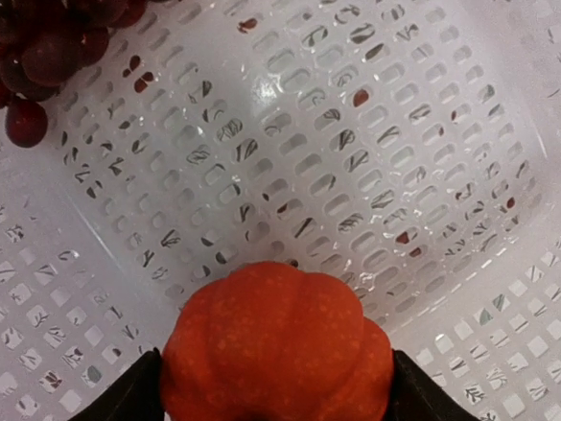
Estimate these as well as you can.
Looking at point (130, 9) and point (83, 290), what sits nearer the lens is point (130, 9).
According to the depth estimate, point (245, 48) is 11.3 centimeters from the camera.
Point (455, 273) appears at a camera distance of 13.5 centimeters.
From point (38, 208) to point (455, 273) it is 19.5 centimeters.
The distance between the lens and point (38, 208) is 12.3 centimeters.
